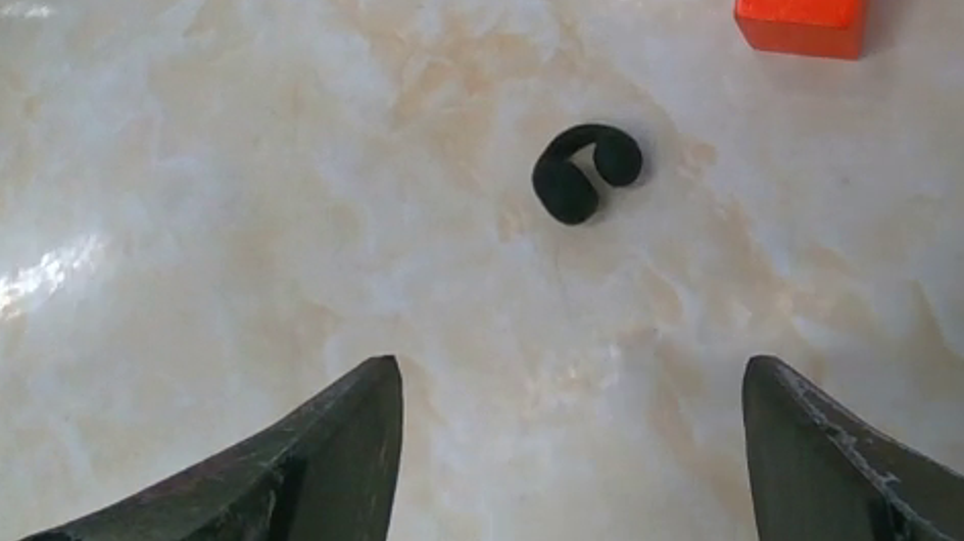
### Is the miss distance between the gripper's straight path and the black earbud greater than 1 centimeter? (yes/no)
Yes.

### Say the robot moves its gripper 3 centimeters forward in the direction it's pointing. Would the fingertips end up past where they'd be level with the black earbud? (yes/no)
No.

